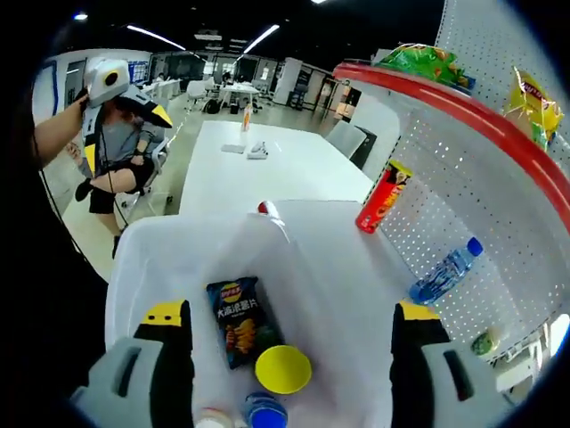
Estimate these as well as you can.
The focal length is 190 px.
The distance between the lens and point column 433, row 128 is 36.6cm.
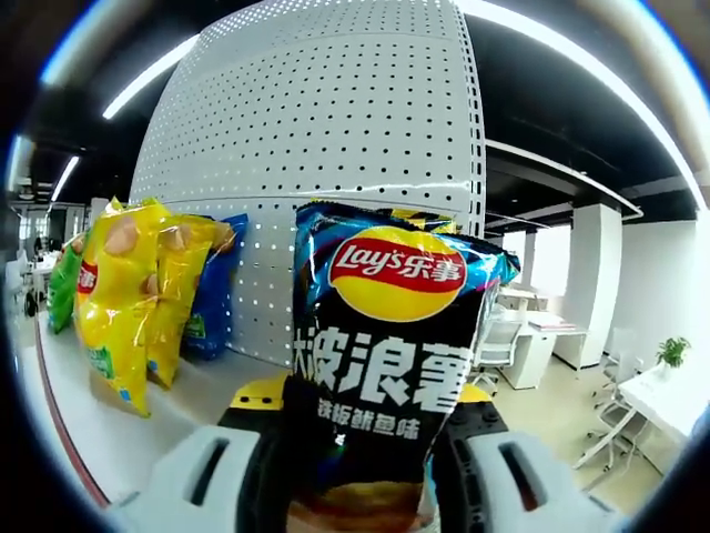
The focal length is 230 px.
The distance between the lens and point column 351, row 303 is 6.8cm.
